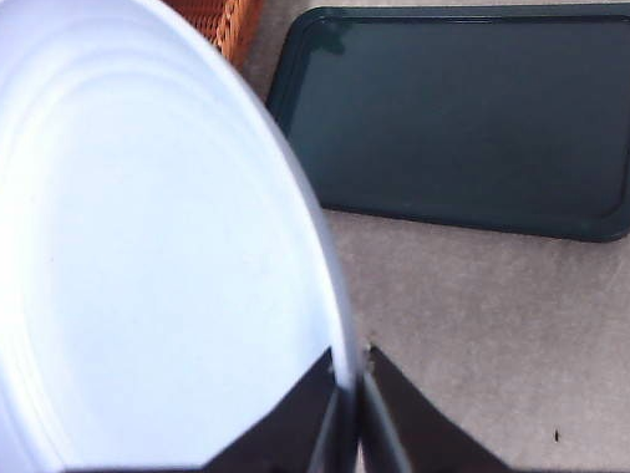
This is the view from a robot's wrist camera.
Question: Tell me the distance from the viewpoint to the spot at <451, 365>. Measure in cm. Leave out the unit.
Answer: 33.1

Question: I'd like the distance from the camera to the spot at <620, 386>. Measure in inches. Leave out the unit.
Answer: 11.6

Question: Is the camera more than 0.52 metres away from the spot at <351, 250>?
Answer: no

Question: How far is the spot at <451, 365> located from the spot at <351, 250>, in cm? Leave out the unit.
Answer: 10.1

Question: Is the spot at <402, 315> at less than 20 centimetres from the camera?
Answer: no

